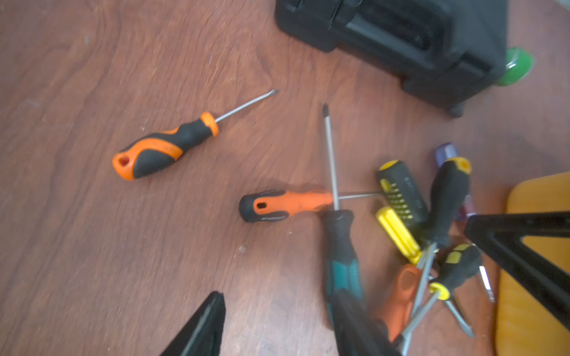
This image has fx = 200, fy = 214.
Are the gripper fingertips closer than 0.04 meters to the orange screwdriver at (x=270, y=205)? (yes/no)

No

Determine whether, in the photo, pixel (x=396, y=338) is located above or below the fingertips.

Below

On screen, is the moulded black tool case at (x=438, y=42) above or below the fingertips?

Above

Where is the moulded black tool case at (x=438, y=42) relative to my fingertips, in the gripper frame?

Right 0.155 meters, then up 0.115 meters, then forward 0.170 meters

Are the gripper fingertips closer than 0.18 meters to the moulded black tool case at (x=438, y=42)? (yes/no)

No

